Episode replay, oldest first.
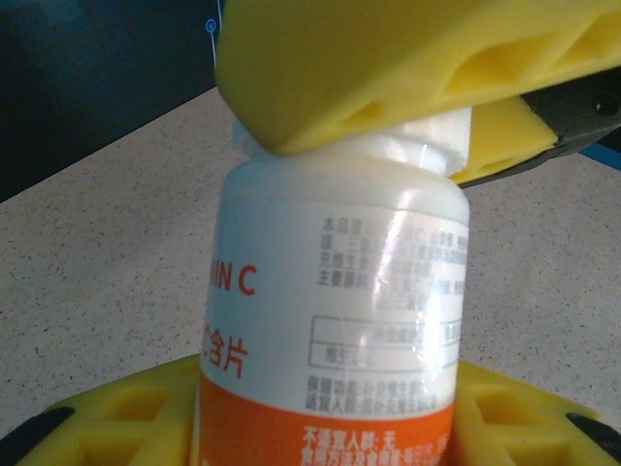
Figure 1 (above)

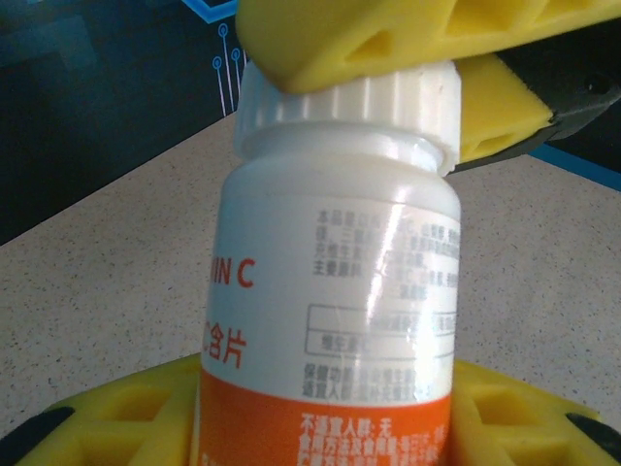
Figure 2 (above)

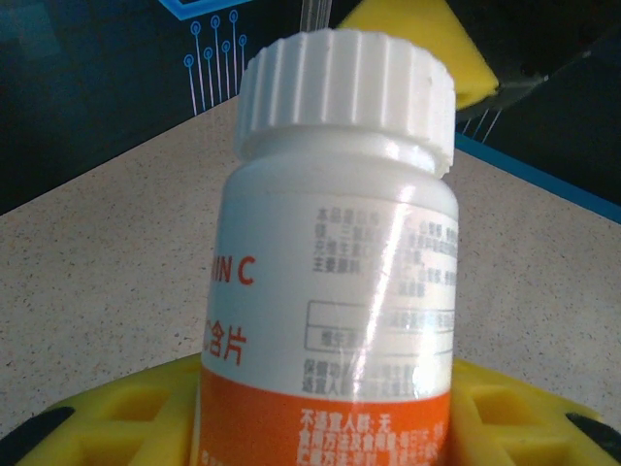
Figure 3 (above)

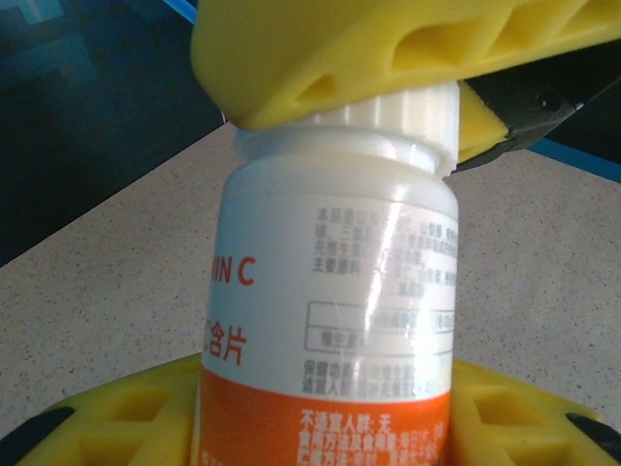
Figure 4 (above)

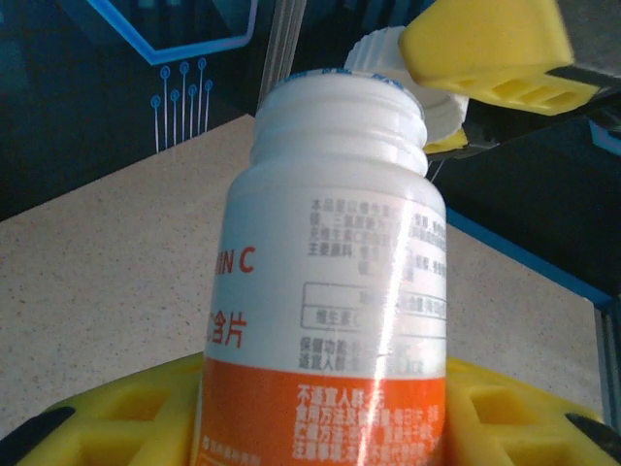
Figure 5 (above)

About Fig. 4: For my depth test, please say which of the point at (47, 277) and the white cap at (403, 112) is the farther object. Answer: the point at (47, 277)
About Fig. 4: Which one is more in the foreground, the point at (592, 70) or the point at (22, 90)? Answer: the point at (592, 70)
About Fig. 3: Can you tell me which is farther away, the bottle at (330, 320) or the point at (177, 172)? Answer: the point at (177, 172)
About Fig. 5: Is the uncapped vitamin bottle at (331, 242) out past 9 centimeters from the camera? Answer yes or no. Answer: no
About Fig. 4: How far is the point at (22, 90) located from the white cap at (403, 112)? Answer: 43.3 centimeters
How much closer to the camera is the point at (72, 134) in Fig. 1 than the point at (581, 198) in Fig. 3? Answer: 15.2 centimeters
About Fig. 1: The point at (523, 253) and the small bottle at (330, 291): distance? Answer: 42.7 centimeters
